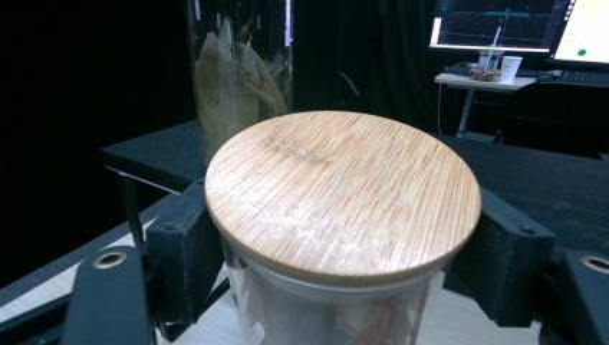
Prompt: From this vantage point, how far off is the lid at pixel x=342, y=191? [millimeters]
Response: 61

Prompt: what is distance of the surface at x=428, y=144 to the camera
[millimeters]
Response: 75

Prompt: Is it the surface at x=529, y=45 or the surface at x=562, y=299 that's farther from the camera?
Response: surface at x=529, y=45

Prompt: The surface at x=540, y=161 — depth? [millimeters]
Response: 249

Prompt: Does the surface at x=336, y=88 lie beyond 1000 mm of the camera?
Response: yes

